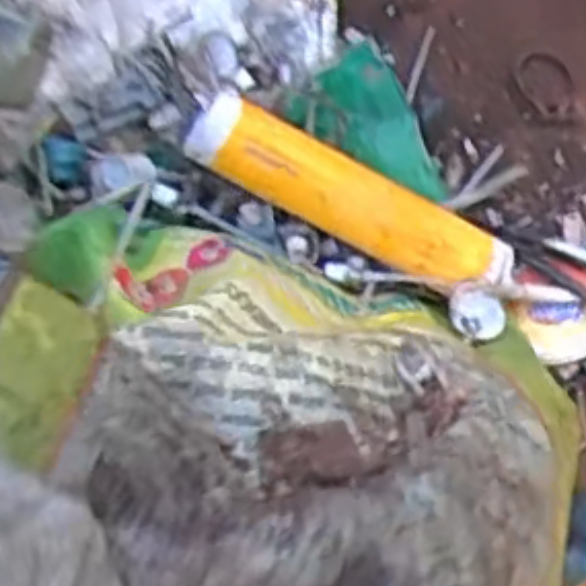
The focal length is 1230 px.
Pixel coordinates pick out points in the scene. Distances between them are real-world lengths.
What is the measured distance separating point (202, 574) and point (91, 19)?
1.587ft

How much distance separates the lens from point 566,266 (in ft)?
2.681

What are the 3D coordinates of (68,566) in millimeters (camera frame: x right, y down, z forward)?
(-75, 91, 424)

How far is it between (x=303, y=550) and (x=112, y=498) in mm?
84

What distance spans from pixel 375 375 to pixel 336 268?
0.531ft

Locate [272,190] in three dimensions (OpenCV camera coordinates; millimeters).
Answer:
(-12, -63, 743)

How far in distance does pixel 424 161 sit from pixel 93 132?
8.88 inches

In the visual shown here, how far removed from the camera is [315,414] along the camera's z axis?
0.597m

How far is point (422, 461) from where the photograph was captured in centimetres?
58.0

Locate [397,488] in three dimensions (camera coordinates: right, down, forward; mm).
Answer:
(47, 87, 556)

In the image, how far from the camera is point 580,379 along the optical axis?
824mm

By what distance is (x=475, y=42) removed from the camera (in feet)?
2.988

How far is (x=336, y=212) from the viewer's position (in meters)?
0.755

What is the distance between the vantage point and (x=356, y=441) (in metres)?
0.601

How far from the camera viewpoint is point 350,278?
0.780 metres

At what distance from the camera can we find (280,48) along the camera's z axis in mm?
882
